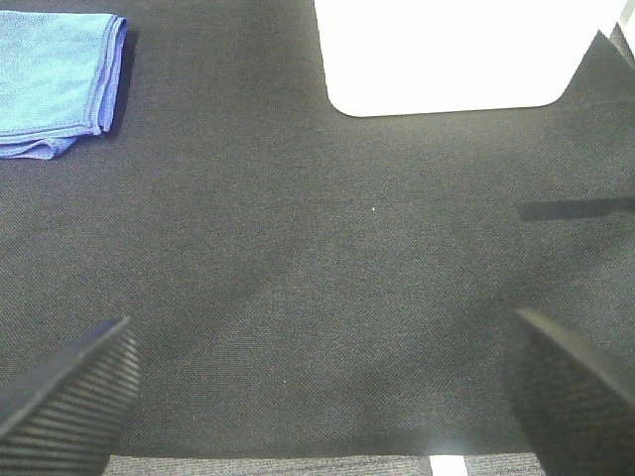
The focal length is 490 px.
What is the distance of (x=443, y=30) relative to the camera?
381 millimetres

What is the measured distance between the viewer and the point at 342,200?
1.354 ft

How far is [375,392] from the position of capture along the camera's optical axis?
12.94 inches

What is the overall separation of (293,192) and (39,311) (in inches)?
8.27

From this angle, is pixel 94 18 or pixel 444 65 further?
pixel 94 18

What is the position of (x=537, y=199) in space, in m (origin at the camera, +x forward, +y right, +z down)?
(0.408, 0.179, -0.017)

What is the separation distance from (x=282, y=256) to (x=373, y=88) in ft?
0.55

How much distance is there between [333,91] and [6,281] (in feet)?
1.00

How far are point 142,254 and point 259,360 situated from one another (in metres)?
0.13

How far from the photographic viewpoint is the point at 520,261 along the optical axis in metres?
0.38

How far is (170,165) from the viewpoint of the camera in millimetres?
437

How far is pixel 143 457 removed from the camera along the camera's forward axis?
31.1cm

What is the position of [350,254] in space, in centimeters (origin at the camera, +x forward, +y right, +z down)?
(38.5, 2.6, 2.6)

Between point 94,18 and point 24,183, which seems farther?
point 94,18

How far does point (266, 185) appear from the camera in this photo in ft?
1.39

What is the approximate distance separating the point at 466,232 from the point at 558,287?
7.5 centimetres

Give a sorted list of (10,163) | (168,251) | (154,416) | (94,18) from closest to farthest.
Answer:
(154,416), (168,251), (10,163), (94,18)

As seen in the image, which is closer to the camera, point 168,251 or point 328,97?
point 168,251

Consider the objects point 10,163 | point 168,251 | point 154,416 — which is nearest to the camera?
point 154,416

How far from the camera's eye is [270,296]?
1.205 ft

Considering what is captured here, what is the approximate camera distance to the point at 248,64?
505mm

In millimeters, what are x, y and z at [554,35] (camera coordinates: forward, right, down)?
(392, 185, -145)

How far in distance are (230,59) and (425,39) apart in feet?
0.70
